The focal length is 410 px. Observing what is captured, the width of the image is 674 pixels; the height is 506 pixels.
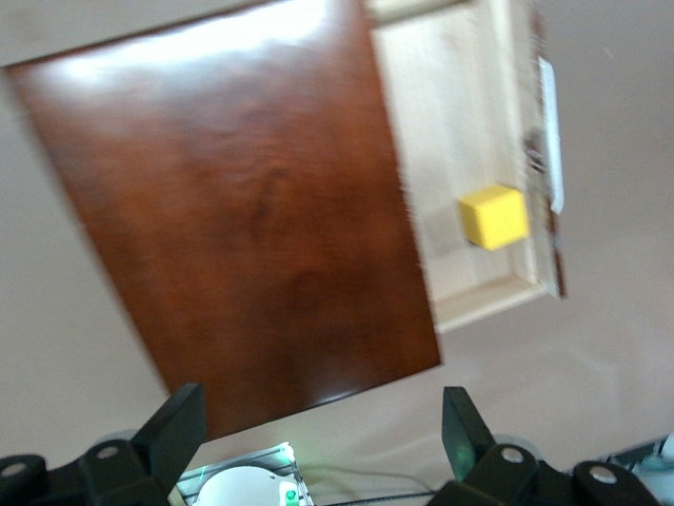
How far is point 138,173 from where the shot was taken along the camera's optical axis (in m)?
0.31

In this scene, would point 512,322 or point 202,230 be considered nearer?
point 202,230

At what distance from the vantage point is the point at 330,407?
0.66m

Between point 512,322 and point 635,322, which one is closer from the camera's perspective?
point 512,322

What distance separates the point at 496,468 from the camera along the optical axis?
101mm

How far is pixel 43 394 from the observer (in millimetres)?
577

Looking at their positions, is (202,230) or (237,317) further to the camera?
(237,317)

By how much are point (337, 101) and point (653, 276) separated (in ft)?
2.17

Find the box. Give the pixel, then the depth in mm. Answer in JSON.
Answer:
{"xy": [243, 211], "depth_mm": 327}

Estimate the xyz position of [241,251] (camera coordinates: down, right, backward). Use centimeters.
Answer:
(-0.5, -8.2, -33.8)

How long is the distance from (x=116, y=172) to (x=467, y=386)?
24.29 inches

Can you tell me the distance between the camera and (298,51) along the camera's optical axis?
294 millimetres

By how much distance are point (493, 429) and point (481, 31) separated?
651 mm

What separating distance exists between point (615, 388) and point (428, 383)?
0.38m

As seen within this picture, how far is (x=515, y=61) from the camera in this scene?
377mm

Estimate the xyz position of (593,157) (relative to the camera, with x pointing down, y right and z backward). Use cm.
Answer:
(-14.5, 36.7, -58.6)

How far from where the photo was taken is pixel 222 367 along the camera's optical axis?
1.229 feet

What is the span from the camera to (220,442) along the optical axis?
2.144 feet
